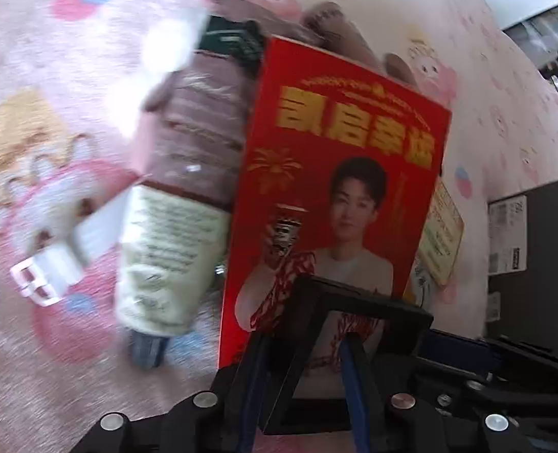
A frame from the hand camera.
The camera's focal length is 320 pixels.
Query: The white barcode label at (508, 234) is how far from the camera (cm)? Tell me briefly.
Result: Around 25.3 centimeters.
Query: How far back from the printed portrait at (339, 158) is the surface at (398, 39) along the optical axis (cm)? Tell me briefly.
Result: Around 13.4 centimeters deeper.
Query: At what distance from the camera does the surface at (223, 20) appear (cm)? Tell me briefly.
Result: Estimated at 10.7 centimeters.
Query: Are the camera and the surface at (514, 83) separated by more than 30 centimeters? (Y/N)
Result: Y
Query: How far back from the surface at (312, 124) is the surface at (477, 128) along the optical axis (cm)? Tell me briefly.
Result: Just about 20.4 centimeters.
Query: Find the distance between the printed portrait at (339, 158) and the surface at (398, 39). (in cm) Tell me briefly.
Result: About 22.2 centimeters apart.
